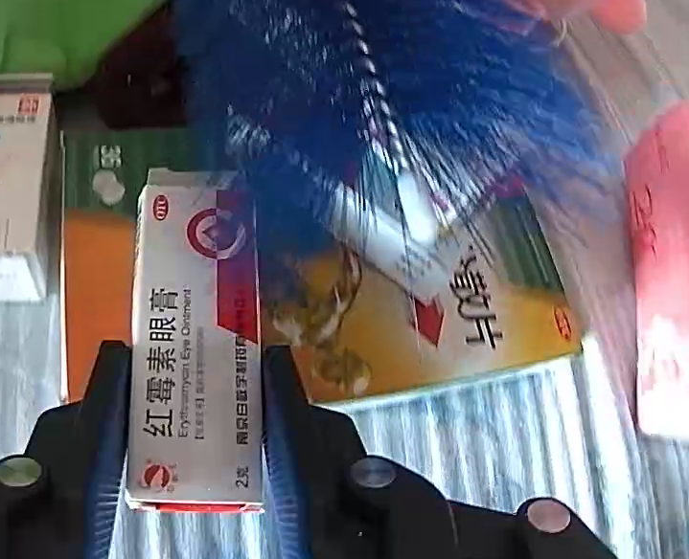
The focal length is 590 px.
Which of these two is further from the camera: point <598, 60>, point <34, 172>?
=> Point <598, 60>
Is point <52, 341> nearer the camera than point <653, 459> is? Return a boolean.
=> True
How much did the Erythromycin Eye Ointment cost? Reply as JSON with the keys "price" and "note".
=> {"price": null, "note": "The photo doesn't show what it cost, so I can't tell."}
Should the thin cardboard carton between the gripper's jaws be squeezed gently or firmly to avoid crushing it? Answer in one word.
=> Gently
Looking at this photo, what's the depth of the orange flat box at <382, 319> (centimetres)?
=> 14.9 cm
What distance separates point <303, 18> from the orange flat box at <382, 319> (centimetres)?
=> 7.6 cm
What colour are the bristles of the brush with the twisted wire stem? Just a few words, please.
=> Bright blue
